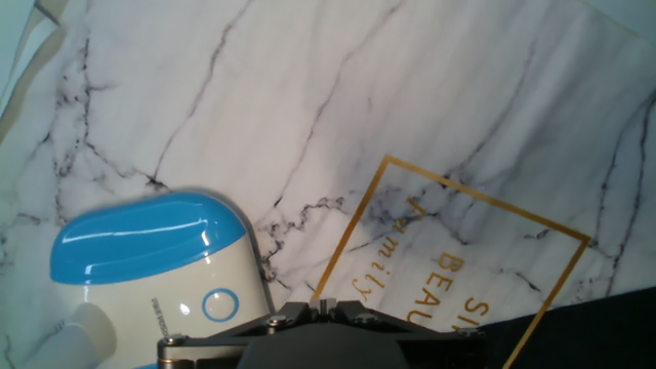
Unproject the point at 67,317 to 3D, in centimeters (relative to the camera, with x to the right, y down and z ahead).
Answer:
(-20.3, 10.5, 35.8)

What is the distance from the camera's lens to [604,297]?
0.374 m

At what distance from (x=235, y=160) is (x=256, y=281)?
9.5 centimetres

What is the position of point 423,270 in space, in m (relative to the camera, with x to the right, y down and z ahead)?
(0.075, 0.072, 0.373)

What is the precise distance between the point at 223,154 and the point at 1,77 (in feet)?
0.559

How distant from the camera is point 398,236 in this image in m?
0.368

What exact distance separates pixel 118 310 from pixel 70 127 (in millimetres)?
144

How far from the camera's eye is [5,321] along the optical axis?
1.287ft

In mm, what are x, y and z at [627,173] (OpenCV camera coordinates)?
(224, -5, 352)

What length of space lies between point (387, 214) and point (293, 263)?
0.086 metres

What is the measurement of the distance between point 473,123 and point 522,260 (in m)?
0.118

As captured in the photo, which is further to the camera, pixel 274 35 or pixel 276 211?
pixel 276 211

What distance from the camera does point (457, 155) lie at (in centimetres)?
35.3

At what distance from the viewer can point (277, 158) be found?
35.8cm

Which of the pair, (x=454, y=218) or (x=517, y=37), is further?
(x=454, y=218)

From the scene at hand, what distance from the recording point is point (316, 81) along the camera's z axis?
34.5cm

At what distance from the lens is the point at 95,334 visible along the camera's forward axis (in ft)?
1.103

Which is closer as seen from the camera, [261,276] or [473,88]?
[473,88]

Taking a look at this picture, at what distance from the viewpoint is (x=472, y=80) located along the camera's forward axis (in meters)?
0.341

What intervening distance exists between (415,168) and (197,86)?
177 millimetres

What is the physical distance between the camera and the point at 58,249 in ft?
1.157
